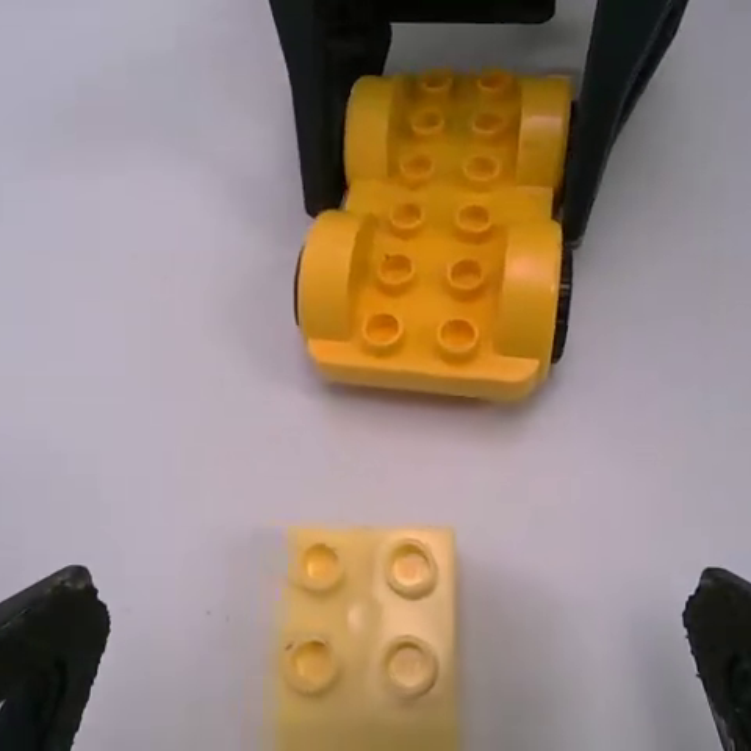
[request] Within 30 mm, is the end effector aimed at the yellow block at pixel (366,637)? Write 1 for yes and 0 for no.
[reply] 1
